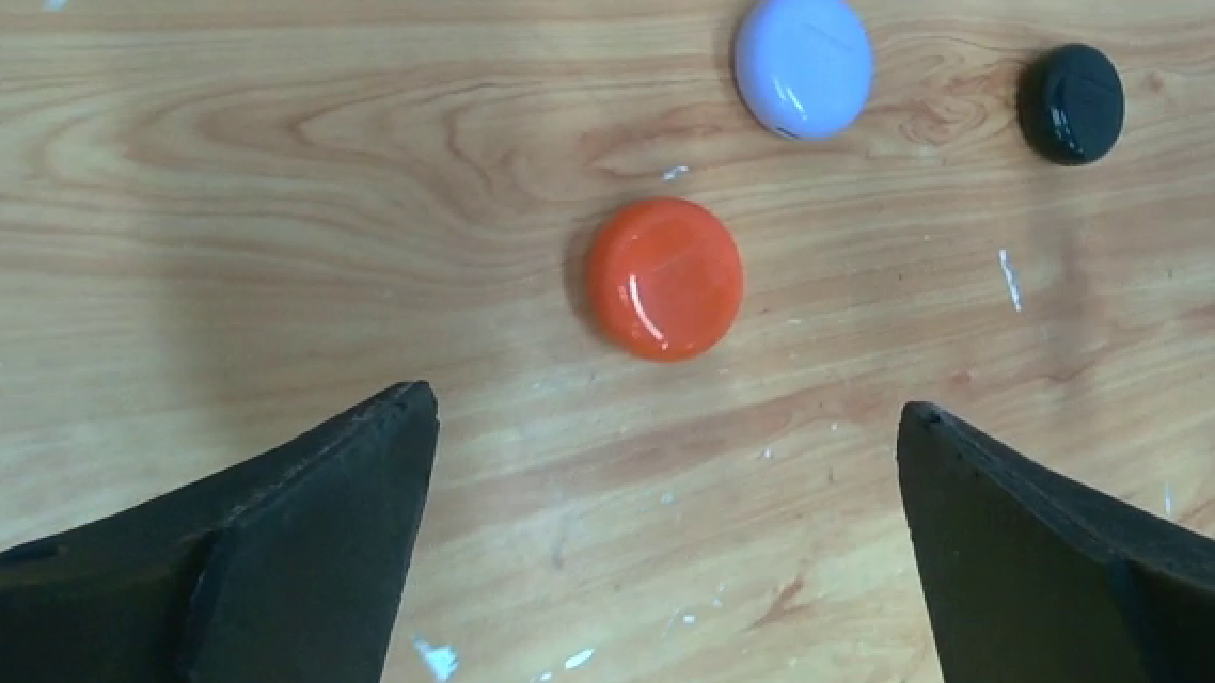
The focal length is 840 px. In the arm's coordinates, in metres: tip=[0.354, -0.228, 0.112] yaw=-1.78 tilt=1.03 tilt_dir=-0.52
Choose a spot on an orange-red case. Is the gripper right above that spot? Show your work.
Orange-red case: pixel (665, 278)
Going straight down, the gripper lands at: (503, 398)
Error right in the picture ≈ 0.041 m
Error up in the picture ≈ 0.035 m
Picture right, in the arm's axes = (cos(yaw), sin(yaw)) = (cos(-1.78), sin(-1.78)) = (-0.208, -0.978)
Picture up, in the arm's axes = (-sin(yaw), cos(yaw)) = (0.978, -0.208)
Move = error right · picture right + error up · picture up = 0.041 · (-0.208, -0.978) + 0.035 · (0.978, -0.208) = (0.026, -0.047) m
Goal = tip + move = (0.354, -0.228) + (0.026, -0.047) = (0.380, -0.275) m
Distance to move = √(0.026² + (-0.047)²) = 0.054 m
Lined up (within 0.02 m)? 0.054 ≥ 0.02, so no
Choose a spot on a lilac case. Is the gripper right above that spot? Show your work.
Lilac case: pixel (803, 60)
Going straight down, the gripper lands at: (503, 398)
Error right in the picture ≈ 0.086 m
Error up in the picture ≈ 0.108 m
Picture right, in the arm's axes = (cos(yaw), sin(yaw)) = (cos(-1.78), sin(-1.78)) = (-0.208, -0.978)
Picture up, in the arm's axes = (-sin(yaw), cos(yaw)) = (0.978, -0.208)
Move = error right · picture right + error up · picture up = 0.086 · (-0.208, -0.978) + 0.108 · (0.978, -0.208) = (0.088, -0.107) m
Goal = tip + move = (0.354, -0.228) + (0.088, -0.107) = (0.442, -0.335) m
Distance to move = √(0.088² + (-0.107)²) = 0.139 m
Lined up (within 0.02 m)? 0.139 ≥ 0.02, so no
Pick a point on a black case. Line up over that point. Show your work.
Black case: pixel (1070, 103)
Going straight down, the gripper lands at: (503, 398)
Error right in the picture ≈ 0.217 m
Error up in the picture ≈ 0.118 m
Picture right, in the arm's axes = (cos(yaw), sin(yaw)) = (cos(-1.78), sin(-1.78)) = (-0.208, -0.978)
Picture up, in the arm's axes = (-sin(yaw), cos(yaw)) = (0.978, -0.208)
Move = error right · picture right + error up · picture up = 0.217 · (-0.208, -0.978) + 0.118 · (0.978, -0.208) = (0.070, -0.237) m
Goal = tip + move = (0.354, -0.228) + (0.070, -0.237) = (0.424, -0.465) m
Distance to move = √(0.070² + (-0.237)²) = 0.247 m
Lined up before moving (within 0.02 m)? 0.247 ≥ 0.02, so no
